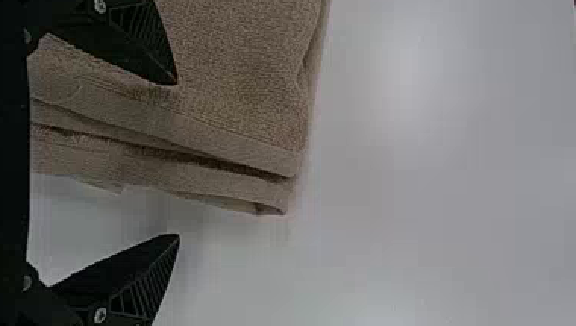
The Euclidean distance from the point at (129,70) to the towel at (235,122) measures 5.9cm.
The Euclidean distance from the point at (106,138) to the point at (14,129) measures 9.1cm.
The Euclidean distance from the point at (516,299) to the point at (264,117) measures 26.3cm.
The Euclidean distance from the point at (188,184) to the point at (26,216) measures 9.2cm.
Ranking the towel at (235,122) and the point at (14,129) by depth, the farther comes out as the towel at (235,122).
